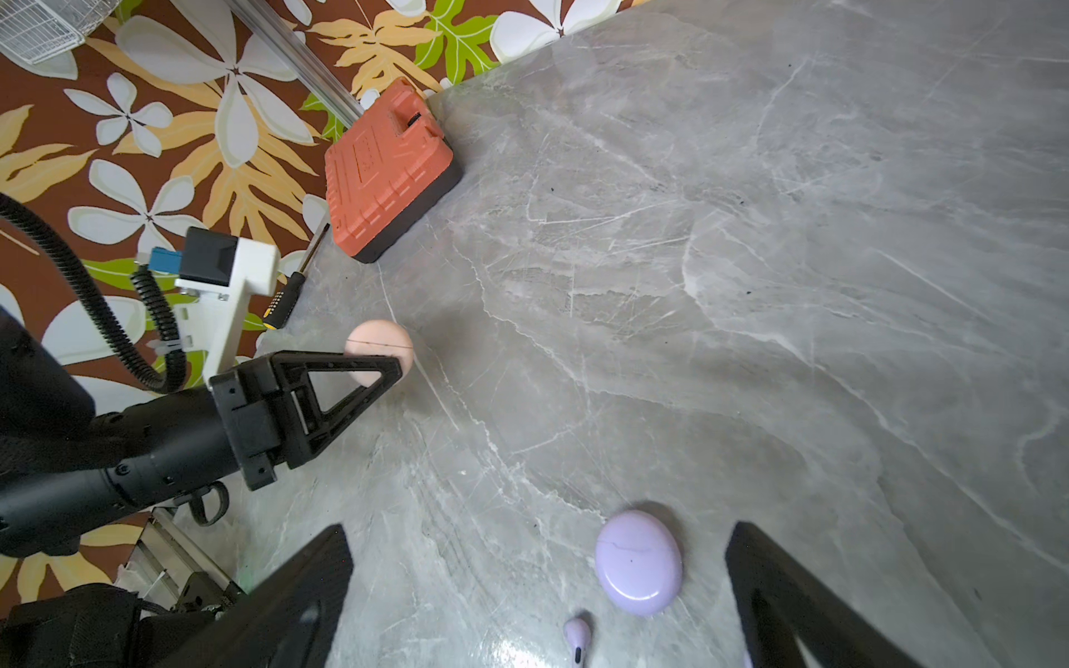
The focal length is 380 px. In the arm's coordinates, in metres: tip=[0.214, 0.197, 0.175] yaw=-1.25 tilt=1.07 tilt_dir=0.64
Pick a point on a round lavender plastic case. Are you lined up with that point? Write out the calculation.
Round lavender plastic case: at (636, 553)
Spot straight below the gripper: (667, 558)
Offset right in the picture: about -0.016 m
Offset up in the picture: about 0.002 m
Picture right, in the arm's axes = (cos(yaw), sin(yaw)) = (cos(-1.25), sin(-1.25)) = (0.315, -0.949)
Picture up, in the arm's axes = (-sin(yaw), cos(yaw)) = (0.949, 0.315)
Move = offset right * picture right + offset up * picture up = -0.016 * (0.315, -0.949) + 0.002 * (0.949, 0.315) = (-0.003, 0.016) m
New position = tip + move = (0.214, 0.197) + (-0.003, 0.016) = (0.211, 0.213) m
Distance to move = sqrt((-0.003)^2 + 0.016^2) = 0.016 m
Lined up (within 0.02 m)? 0.016 < 0.02, so yes
